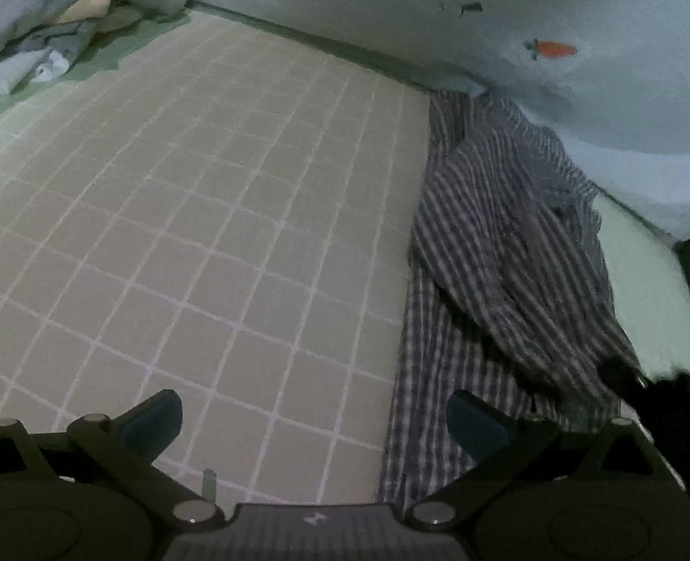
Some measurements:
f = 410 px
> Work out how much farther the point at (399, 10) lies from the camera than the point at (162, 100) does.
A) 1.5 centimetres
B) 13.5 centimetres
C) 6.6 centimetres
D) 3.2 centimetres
C)
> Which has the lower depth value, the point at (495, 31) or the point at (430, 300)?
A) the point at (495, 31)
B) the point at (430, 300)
B)
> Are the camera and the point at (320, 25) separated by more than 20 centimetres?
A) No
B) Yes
B)
